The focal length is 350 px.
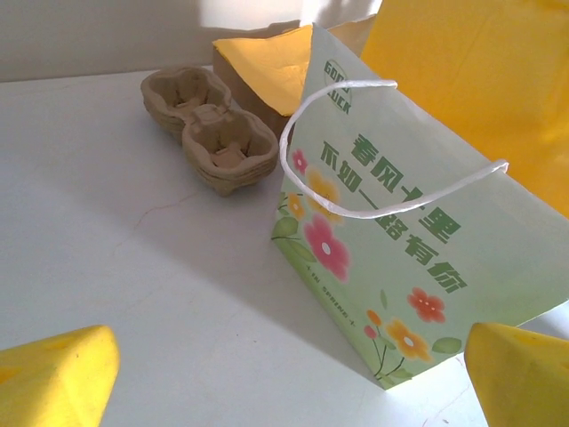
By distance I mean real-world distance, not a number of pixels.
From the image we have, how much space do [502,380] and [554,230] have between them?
10.8 cm

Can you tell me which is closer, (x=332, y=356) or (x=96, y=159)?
(x=332, y=356)

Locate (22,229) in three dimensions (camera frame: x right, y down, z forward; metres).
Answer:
(-0.289, 0.018, 0.381)

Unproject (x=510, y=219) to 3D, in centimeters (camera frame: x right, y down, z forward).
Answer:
(11.0, 0.3, 16.8)

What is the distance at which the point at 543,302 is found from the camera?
174mm

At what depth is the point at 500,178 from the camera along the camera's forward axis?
0.16 m

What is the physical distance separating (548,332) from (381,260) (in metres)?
0.31

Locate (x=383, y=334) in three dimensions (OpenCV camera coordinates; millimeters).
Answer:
(87, 107, 307)

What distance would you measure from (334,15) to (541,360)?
75.7 centimetres

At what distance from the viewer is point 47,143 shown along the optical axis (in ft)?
1.50

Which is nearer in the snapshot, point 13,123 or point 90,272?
point 90,272

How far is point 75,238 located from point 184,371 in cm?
19.3

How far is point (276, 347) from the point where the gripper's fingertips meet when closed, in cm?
28.0

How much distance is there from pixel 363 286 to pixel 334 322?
0.315ft

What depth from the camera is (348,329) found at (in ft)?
1.18

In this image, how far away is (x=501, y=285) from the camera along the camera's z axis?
188 mm

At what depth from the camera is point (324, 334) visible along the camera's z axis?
372mm

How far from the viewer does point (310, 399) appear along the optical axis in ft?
1.09

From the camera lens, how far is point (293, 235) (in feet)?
1.24

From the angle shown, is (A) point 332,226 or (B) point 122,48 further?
(B) point 122,48

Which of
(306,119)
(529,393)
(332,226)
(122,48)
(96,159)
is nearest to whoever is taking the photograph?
(529,393)

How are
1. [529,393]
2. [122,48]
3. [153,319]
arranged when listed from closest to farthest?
[529,393], [153,319], [122,48]

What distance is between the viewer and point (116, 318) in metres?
0.34

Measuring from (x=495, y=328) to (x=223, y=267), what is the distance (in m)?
0.34

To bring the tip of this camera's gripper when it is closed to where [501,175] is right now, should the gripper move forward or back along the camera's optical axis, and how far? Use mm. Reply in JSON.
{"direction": "forward", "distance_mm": 70}

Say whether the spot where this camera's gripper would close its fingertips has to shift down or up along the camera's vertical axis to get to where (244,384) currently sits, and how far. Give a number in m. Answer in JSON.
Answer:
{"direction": "down", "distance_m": 0.127}

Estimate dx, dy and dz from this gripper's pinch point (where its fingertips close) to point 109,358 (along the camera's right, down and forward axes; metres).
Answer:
(-0.048, 0.003, -0.002)
